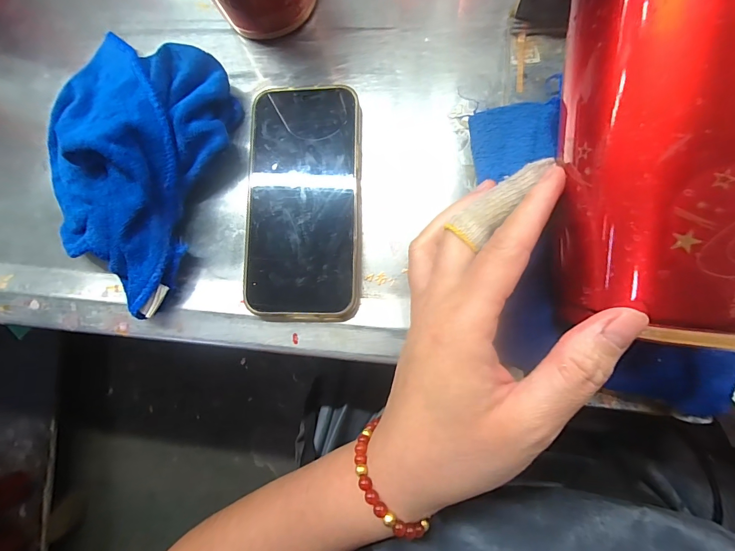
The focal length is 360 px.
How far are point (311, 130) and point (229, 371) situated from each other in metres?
0.860

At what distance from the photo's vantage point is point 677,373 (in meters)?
0.180

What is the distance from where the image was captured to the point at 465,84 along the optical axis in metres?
0.251

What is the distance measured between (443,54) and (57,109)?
0.285 meters

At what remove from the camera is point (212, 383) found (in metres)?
0.974

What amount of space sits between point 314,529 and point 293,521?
15 mm

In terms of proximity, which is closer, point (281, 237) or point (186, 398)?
point (281, 237)

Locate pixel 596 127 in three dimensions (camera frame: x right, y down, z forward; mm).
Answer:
(96, -62, 153)

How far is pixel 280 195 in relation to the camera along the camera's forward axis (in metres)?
0.247

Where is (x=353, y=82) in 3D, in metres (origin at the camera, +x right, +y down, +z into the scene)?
(-0.009, -0.135, 0.254)

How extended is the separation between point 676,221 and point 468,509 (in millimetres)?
169

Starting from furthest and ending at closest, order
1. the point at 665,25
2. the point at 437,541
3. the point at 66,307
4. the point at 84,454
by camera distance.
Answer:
1. the point at 84,454
2. the point at 66,307
3. the point at 437,541
4. the point at 665,25

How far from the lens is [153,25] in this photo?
282mm

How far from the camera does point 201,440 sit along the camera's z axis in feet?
3.176

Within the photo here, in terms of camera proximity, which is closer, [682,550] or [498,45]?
[682,550]

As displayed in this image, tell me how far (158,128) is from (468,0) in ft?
0.751

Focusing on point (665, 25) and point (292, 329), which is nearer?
point (665, 25)

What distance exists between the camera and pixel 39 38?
0.286 metres

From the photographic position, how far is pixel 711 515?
287mm

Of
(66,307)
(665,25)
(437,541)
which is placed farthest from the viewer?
(66,307)

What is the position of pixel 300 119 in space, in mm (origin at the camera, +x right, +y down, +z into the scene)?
(-46, -107, 250)

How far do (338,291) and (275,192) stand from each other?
8.0 centimetres

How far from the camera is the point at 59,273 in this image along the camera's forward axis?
0.278m
